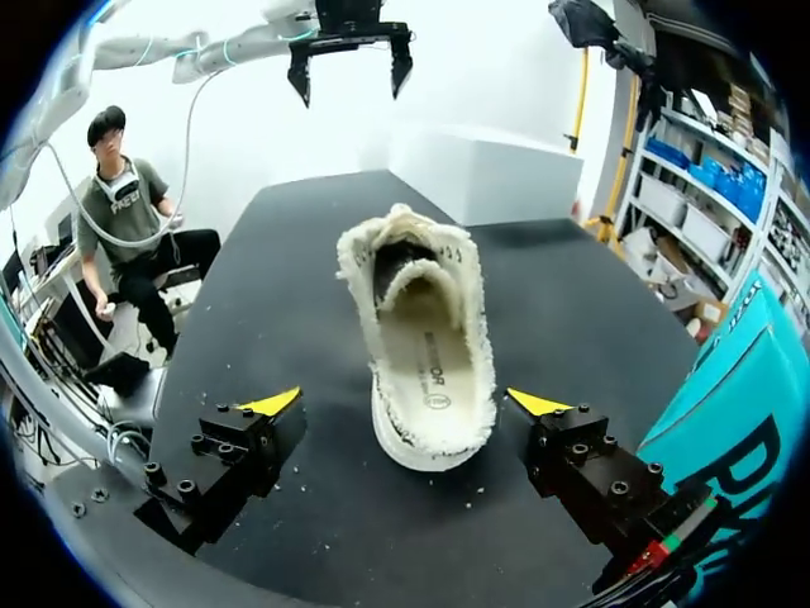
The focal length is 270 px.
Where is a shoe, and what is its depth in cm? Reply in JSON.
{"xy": [425, 328], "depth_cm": 19.8}
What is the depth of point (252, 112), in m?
1.01
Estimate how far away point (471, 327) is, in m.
0.16
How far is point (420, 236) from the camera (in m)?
0.22
